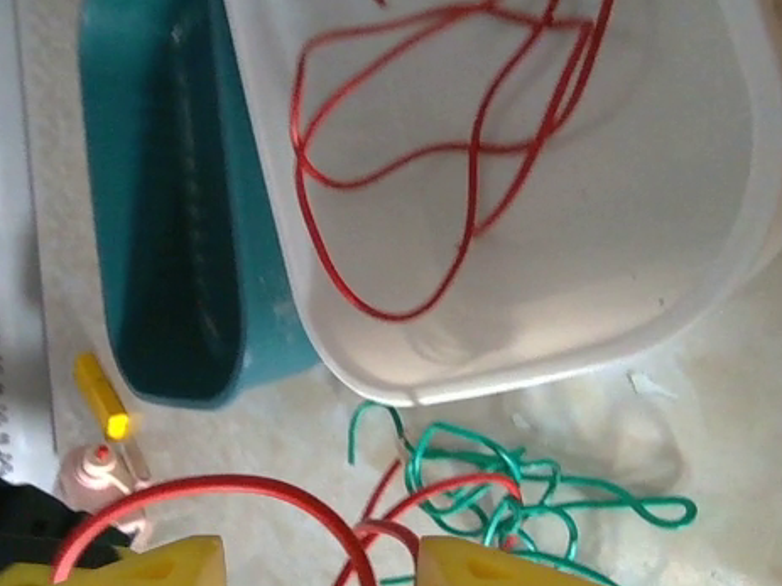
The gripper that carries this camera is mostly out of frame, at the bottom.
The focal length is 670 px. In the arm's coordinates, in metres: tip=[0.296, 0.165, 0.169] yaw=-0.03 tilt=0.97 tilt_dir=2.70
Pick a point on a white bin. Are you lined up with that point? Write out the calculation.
White bin: pixel (725, 159)
Spot straight below the gripper: (760, 402)
Error right in the picture ≈ -0.011 m
Error up in the picture ≈ 0.069 m
Picture right, in the arm's axes = (cos(yaw), sin(yaw)) = (cos(-0.03), sin(-0.03)) = (1.000, -0.030)
Picture up, in the arm's axes = (-sin(yaw), cos(yaw)) = (0.030, 1.000)
Move = error right × picture right + error up × picture up = -0.011 × (1.000, -0.030) + 0.069 × (0.030, 1.000) = (-0.009, 0.069) m
Target = tip + move = (0.296, 0.165) + (-0.009, 0.069) = (0.287, 0.234) m
Distance to move = √((-0.009)² + 0.069²) = 0.070 m
Lined up (within 0.02 m)? 0.070 ≥ 0.02, so no
